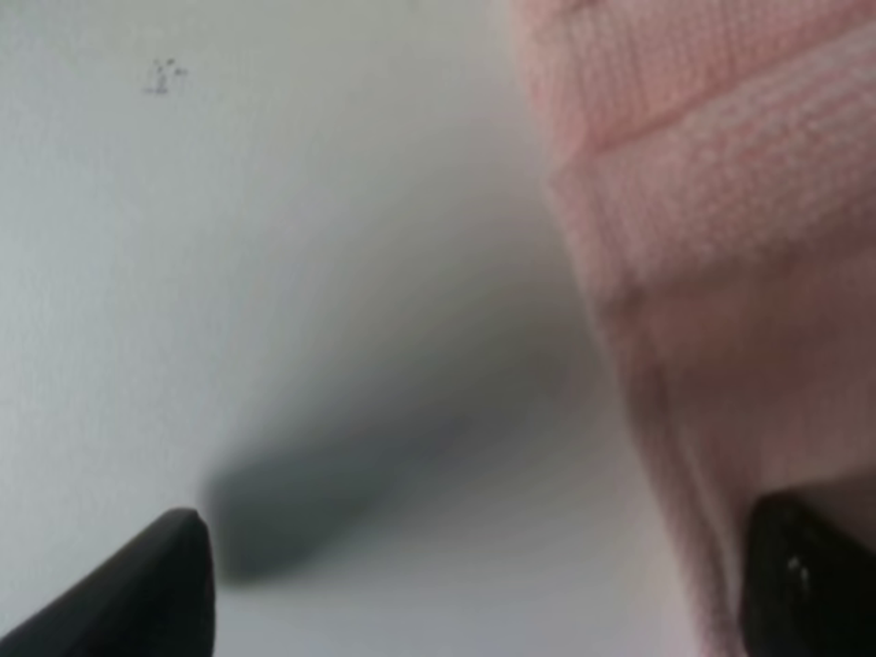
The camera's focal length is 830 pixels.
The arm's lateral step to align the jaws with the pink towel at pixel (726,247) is 3cm to the right.
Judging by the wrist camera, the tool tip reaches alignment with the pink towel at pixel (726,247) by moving up.
